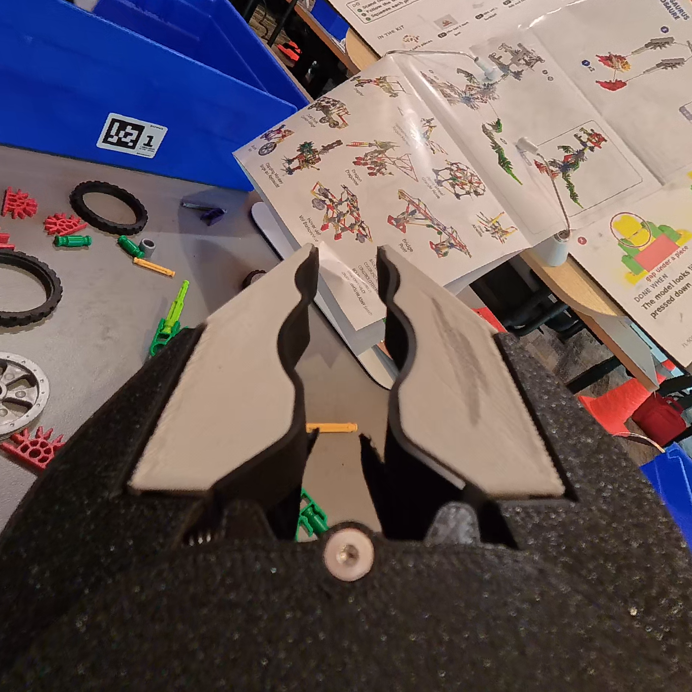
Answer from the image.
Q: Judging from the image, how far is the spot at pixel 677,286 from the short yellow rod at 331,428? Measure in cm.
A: About 25.8 cm, straight-line.
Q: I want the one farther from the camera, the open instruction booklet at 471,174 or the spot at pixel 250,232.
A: The farther one is the spot at pixel 250,232.
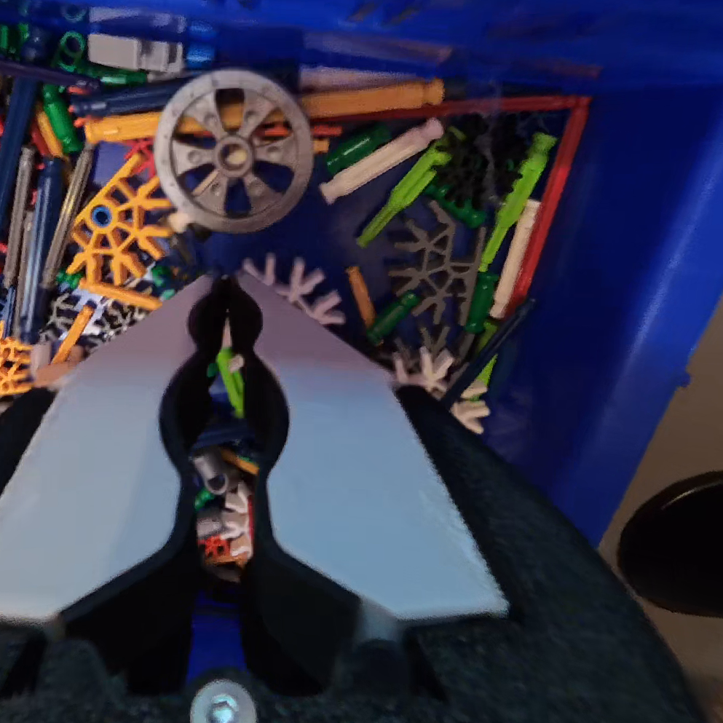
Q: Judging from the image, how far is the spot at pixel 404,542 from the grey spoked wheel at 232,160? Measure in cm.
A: About 10.2 cm, straight-line.
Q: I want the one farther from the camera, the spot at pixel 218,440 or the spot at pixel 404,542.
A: The farther one is the spot at pixel 218,440.
